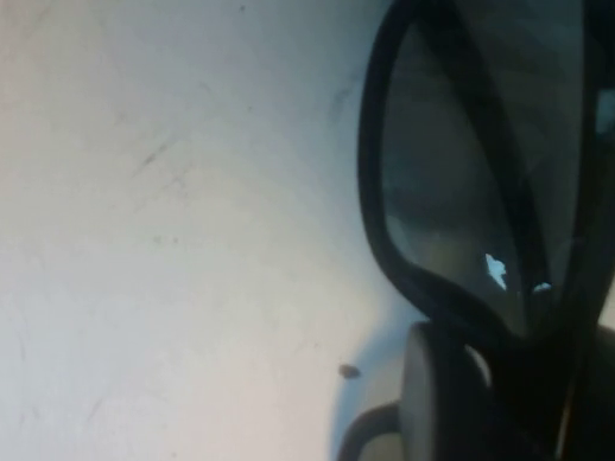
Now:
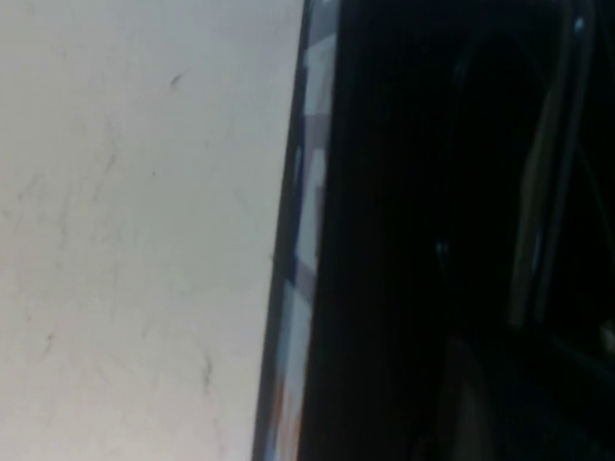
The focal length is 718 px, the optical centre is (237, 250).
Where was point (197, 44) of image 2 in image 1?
out of view
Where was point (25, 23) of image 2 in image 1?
out of view
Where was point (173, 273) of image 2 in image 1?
out of view
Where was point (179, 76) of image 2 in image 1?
out of view
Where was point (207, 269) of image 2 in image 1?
out of view
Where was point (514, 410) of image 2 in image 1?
on the gripper
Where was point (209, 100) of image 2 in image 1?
out of view
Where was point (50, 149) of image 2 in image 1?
out of view
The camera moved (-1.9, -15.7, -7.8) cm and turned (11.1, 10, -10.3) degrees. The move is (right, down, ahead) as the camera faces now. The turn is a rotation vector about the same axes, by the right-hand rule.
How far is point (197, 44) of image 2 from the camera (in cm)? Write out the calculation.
Same point in image 1: out of view, so can't triangulate
Estimated depth ≈ 18.6 cm
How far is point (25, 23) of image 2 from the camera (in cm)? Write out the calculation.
Same point in image 1: out of view, so can't triangulate
Estimated depth ≈ 18.1 cm
